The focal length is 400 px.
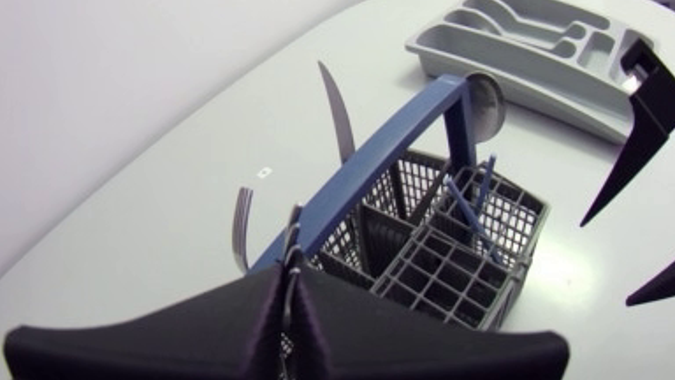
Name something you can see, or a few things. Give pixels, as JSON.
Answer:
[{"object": "grey organizer", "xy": [524, 37]}]

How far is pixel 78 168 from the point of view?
1.934ft

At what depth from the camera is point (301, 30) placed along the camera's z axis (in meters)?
0.83

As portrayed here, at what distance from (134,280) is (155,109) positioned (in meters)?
0.34

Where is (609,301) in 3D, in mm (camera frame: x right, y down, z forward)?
(257, 106, 299)

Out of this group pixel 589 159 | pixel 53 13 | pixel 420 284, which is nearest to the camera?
pixel 420 284

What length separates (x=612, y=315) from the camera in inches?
11.42

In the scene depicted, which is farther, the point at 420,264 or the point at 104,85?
the point at 104,85

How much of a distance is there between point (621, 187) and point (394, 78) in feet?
1.53

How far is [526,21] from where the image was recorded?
23.32 inches

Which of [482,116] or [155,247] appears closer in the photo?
[482,116]

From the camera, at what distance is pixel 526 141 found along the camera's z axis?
17.88 inches

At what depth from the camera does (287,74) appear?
70.4cm

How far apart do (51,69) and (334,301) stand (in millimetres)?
646

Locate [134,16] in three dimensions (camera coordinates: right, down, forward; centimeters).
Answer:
(-33.4, -29.0, 55.8)

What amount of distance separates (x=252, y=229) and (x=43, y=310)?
0.35 meters

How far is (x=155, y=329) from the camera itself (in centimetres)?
5.2

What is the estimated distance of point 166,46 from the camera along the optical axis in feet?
2.05
